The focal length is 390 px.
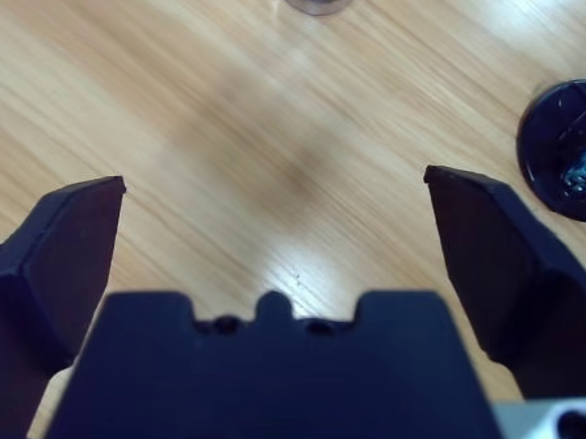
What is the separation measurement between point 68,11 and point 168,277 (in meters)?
0.215

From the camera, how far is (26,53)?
0.274m

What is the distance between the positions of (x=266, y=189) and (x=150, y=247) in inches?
3.71

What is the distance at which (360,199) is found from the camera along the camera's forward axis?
29.7cm

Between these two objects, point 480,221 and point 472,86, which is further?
point 472,86

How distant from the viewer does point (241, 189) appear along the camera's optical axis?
28.8 centimetres

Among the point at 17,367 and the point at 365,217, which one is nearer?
the point at 17,367

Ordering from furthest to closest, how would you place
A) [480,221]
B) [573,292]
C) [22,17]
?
[22,17], [480,221], [573,292]

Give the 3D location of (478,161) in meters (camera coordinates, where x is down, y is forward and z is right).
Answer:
(-0.045, 0.307, 0.143)

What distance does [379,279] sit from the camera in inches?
11.67

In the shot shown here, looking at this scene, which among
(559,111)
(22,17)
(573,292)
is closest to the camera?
(573,292)

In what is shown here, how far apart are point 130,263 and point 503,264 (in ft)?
0.823

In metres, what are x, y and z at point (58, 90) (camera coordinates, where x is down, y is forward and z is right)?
(-0.096, 0.276, -0.174)

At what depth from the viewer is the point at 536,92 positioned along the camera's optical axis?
31.4cm

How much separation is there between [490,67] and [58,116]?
0.334m

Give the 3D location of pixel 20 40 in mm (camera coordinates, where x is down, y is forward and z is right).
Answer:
(-134, 274, -204)

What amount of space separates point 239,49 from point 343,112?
9.3 cm

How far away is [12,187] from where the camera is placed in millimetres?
271

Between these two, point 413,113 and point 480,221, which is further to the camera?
point 413,113

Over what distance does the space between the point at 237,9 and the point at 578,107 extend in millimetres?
274

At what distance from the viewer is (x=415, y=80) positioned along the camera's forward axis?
0.998ft

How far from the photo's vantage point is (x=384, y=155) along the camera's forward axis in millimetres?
300

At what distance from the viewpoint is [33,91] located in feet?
0.899
